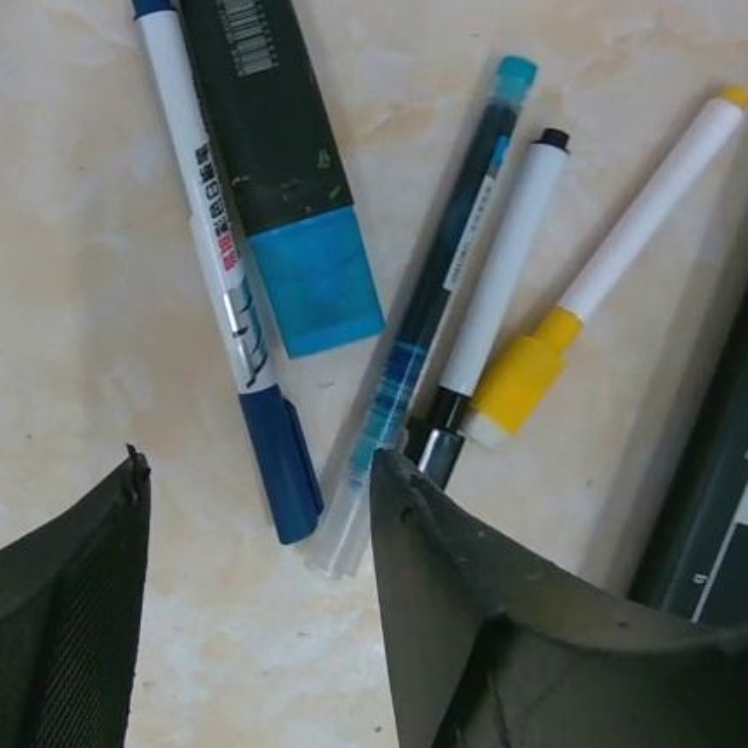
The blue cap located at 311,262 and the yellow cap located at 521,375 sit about 6cm from each other.
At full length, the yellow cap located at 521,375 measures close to 3cm.
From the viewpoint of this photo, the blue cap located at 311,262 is 18cm away.
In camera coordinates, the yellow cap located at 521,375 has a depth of 19cm.
